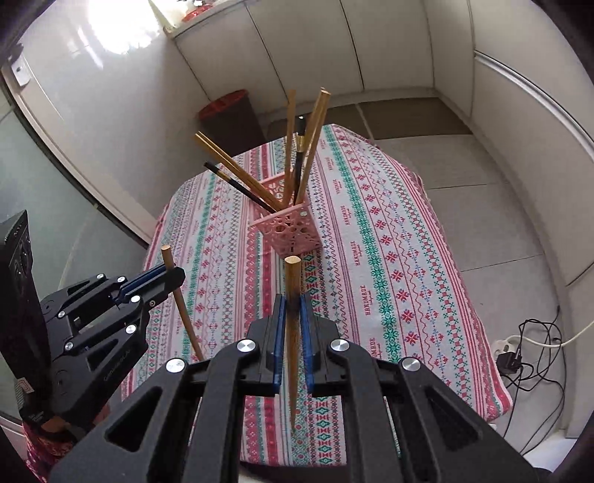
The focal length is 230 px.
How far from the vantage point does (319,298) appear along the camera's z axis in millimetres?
300

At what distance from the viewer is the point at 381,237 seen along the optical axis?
12.45 inches

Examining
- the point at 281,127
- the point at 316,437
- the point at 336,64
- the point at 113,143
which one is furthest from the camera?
the point at 281,127

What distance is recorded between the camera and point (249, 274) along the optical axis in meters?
0.358

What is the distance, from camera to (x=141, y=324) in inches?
4.39

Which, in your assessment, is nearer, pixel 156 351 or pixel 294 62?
pixel 156 351

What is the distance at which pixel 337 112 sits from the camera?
3.377 feet

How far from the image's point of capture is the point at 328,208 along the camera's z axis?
376mm

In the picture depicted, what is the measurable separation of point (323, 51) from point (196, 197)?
35.44 inches

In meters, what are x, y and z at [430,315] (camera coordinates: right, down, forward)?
(0.168, 0.086, 0.236)

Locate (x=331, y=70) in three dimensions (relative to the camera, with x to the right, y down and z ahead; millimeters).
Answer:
(184, -847, 856)

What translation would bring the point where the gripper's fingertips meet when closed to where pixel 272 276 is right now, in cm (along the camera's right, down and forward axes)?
(-3.3, 1.0, 21.3)

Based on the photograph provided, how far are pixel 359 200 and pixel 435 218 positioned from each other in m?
0.131

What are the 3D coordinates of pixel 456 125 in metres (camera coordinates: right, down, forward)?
(0.748, -0.554, 0.740)

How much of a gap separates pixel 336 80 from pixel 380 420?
4.050 ft

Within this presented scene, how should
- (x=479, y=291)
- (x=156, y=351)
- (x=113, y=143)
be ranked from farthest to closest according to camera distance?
(x=113, y=143) → (x=479, y=291) → (x=156, y=351)

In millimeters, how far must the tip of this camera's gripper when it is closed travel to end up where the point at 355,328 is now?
167

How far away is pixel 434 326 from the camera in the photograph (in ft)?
0.746

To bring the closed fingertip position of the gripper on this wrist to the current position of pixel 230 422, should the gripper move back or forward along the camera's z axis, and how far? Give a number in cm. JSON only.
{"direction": "back", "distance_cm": 8.5}

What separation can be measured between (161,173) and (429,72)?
1.327 meters

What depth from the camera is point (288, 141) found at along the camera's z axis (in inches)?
10.50

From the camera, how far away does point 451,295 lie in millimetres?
236

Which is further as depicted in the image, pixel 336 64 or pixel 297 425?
pixel 336 64

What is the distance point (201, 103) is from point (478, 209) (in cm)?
127.4

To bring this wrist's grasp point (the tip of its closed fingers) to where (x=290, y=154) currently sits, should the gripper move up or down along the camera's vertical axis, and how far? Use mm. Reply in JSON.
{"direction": "up", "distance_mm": 153}

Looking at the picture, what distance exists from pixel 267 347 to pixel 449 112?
1.281 metres

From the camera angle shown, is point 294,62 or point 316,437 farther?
point 294,62
